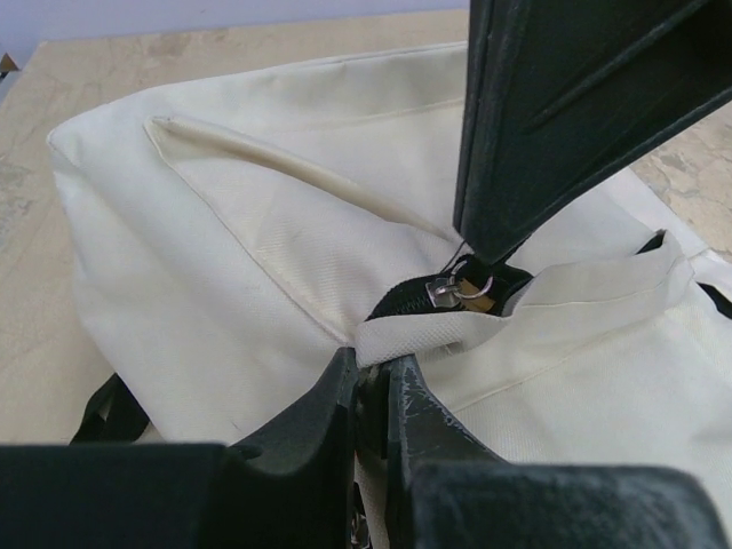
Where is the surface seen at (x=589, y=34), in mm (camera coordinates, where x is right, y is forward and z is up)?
(50, 106, 54)

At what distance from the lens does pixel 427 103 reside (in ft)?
0.926

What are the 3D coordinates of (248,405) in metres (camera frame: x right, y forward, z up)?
(-0.043, 0.185, -0.049)

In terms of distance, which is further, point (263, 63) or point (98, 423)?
point (263, 63)

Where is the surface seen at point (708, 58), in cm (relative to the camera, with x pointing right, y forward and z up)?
(8.0, 10.8, 5.0)

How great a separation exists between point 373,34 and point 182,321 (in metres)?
0.436

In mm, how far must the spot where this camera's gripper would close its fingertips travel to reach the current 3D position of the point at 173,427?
100

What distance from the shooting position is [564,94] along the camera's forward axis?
4.43 inches

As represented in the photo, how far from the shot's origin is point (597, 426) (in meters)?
0.231

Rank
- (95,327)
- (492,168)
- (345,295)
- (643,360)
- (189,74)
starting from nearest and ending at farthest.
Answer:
(492,168)
(345,295)
(95,327)
(643,360)
(189,74)

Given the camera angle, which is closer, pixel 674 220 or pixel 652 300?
pixel 652 300

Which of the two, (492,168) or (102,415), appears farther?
(102,415)

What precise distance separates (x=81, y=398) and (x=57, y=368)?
31 millimetres

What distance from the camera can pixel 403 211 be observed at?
0.802ft

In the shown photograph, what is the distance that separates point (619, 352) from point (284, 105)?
220mm

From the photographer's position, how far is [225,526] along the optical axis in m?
0.034

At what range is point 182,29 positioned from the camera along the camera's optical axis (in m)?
0.570

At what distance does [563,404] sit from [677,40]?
0.175m

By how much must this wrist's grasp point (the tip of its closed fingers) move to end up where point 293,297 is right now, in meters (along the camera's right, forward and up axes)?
(-0.029, 0.024, 0.018)

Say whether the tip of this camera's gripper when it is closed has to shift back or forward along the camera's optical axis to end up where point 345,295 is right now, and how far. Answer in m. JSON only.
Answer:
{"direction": "forward", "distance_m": 0.021}

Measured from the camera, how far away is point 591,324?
0.789ft

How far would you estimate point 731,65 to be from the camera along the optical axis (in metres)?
0.106

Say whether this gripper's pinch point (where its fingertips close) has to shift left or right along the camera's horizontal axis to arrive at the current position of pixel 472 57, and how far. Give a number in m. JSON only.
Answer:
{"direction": "right", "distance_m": 0.023}

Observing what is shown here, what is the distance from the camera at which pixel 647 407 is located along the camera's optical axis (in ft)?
0.778

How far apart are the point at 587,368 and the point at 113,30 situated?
0.605 meters

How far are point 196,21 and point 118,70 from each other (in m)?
0.103

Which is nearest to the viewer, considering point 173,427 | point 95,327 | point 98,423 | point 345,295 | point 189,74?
point 345,295
